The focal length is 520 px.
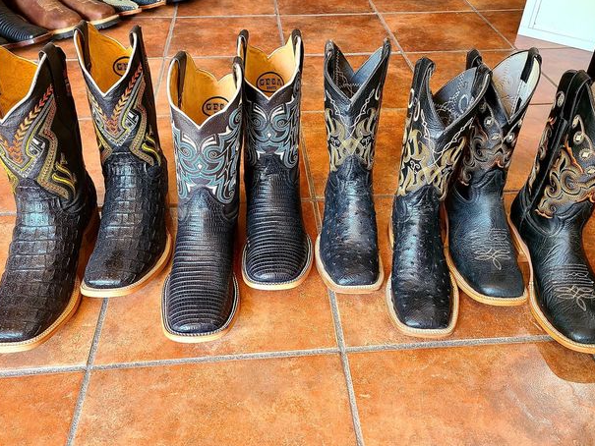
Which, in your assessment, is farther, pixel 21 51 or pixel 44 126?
pixel 21 51

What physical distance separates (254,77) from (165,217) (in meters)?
0.37

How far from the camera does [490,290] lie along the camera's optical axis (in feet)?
3.40

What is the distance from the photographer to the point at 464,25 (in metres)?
2.43

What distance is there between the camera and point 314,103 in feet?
5.92

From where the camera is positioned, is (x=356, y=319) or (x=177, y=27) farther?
(x=177, y=27)

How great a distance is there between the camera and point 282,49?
1.12 metres

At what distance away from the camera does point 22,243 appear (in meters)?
1.02

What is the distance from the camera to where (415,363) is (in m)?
0.96

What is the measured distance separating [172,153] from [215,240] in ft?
1.78

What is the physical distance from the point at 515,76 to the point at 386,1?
1.82 metres

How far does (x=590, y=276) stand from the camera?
1034mm

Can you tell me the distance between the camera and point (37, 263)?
100 centimetres

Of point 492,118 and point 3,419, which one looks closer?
point 3,419

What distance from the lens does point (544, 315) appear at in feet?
3.31

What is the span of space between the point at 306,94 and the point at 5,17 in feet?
4.18

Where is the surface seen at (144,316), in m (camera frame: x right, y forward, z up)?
(-0.30, 1.04, -0.19)

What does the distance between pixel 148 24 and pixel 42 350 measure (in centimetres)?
185

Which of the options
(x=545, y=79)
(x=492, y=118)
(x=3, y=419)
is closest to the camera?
(x=3, y=419)

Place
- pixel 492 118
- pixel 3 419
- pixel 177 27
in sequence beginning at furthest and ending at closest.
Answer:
pixel 177 27 → pixel 492 118 → pixel 3 419

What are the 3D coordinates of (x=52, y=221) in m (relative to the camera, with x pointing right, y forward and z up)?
(-0.48, 1.02, 0.00)

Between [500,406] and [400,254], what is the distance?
332 millimetres

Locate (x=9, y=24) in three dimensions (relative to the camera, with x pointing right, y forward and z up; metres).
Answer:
(-1.15, 2.07, 0.79)
